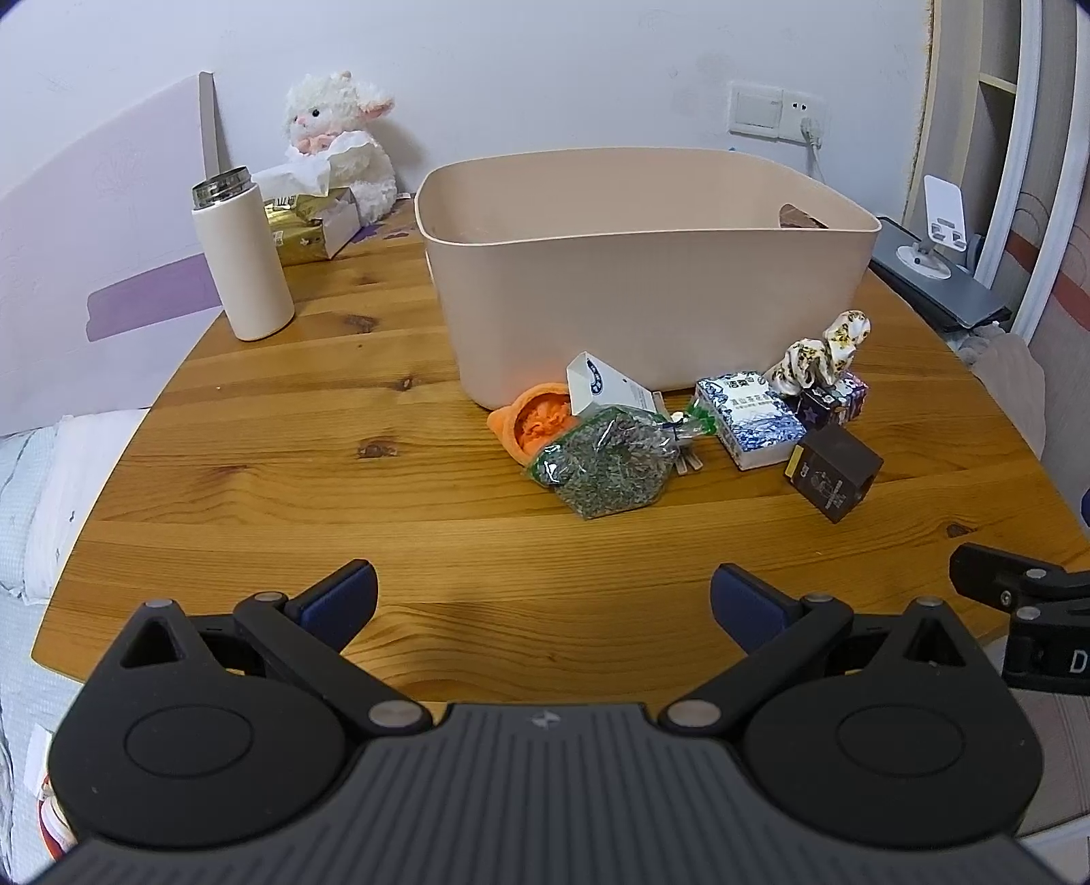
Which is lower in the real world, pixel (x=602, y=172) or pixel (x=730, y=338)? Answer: Pixel (x=730, y=338).
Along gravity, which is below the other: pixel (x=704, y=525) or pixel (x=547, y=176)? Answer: Pixel (x=704, y=525).
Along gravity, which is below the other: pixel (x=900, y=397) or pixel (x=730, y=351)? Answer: Pixel (x=900, y=397).
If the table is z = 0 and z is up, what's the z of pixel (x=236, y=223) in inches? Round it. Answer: 4 inches.
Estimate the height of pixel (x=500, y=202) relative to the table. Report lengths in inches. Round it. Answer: 3 inches.
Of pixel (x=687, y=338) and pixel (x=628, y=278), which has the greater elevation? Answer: Pixel (x=628, y=278).
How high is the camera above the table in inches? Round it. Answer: 8 inches.
